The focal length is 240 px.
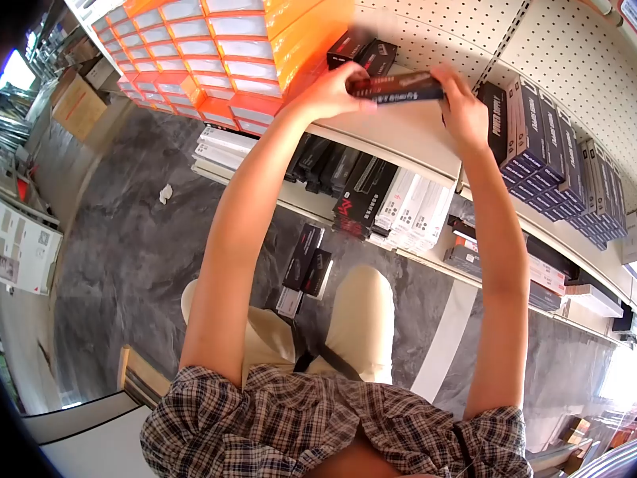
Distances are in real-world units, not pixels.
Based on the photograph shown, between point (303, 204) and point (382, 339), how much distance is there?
0.532 m

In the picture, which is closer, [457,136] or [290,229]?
[457,136]

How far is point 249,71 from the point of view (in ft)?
0.957

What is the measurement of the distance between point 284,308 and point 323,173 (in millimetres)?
455

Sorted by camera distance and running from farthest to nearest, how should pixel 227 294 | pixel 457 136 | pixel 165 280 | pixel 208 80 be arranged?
1. pixel 165 280
2. pixel 208 80
3. pixel 457 136
4. pixel 227 294

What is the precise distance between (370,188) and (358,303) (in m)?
0.319

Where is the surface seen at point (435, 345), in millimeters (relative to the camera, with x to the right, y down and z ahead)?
(460, 435, 834)

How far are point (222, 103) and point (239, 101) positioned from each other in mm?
64

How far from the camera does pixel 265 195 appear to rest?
1.028ft

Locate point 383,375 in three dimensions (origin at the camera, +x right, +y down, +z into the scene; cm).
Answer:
(16.2, 36.0, 55.2)

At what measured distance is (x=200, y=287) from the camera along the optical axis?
0.258 m

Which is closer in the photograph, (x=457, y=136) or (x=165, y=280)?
(x=457, y=136)

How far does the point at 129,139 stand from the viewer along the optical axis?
1.237 meters

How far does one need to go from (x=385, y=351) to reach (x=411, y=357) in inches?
14.29

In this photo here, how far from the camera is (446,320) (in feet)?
2.778

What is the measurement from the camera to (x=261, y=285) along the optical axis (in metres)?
0.962

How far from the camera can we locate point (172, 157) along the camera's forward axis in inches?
44.66

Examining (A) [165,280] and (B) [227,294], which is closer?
(B) [227,294]

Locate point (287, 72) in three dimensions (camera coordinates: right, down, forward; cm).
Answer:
(-5.3, -24.3, 29.7)

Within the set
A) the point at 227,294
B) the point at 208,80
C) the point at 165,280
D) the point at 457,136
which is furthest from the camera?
the point at 165,280

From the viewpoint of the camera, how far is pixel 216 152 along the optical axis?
848mm

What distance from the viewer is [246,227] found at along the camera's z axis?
29.9 cm

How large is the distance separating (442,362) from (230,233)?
3.132 feet
